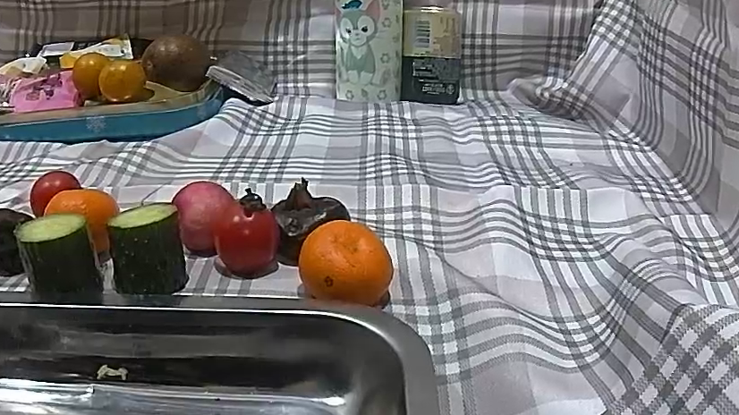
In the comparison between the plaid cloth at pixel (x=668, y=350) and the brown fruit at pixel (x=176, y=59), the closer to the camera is the plaid cloth.
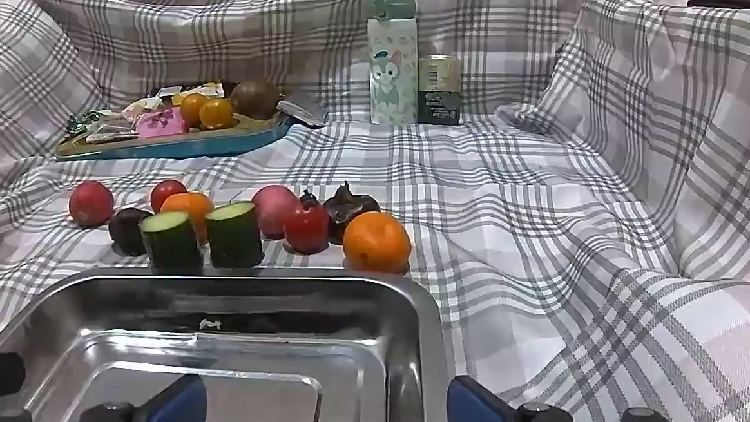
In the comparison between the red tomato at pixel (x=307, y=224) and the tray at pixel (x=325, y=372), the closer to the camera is the tray.
